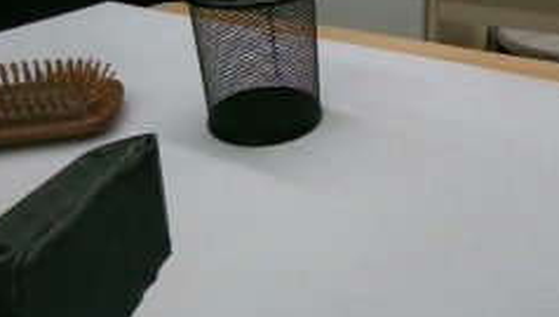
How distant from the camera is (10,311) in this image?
0.209ft

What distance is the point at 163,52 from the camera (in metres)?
0.526

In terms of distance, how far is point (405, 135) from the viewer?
1.113ft

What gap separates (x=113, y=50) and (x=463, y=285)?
43.8 cm

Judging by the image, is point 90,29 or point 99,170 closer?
point 99,170

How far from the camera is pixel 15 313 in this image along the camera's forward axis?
0.210 feet

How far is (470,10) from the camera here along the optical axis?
141.7 cm

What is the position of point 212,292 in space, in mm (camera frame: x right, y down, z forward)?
(-28, 59, 238)

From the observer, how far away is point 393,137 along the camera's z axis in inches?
13.26

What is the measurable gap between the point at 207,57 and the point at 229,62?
0.061ft

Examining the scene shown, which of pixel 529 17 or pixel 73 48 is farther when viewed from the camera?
pixel 529 17

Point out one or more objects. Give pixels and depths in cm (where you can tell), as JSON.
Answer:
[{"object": "hairbrush", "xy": [12, 106], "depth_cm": 38.3}, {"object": "mesh cup", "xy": [252, 55]}]

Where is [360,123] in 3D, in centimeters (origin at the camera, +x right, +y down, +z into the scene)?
(5.8, -2.5, 35.9)

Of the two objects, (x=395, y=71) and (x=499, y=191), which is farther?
(x=395, y=71)

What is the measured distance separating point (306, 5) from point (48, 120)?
19.5 cm

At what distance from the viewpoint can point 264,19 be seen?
29.9cm

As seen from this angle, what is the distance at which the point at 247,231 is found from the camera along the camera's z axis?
272 mm

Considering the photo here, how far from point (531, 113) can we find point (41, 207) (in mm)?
346
